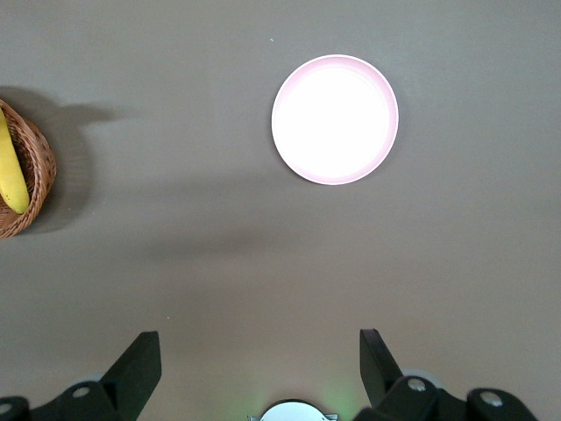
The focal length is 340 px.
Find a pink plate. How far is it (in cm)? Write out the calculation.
Position in the image: (333, 119)
Edges: (334, 54), (334, 184)
Apparent size = 184 − 54 = 130 px
Physical size ≈ 19.9 cm
Distance = focal length × physical size ÷ apparent size = 340 × 19.9 ÷ 130 = 52.0 cm
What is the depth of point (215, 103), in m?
0.55
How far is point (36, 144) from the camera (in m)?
0.51
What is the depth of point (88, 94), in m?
0.55
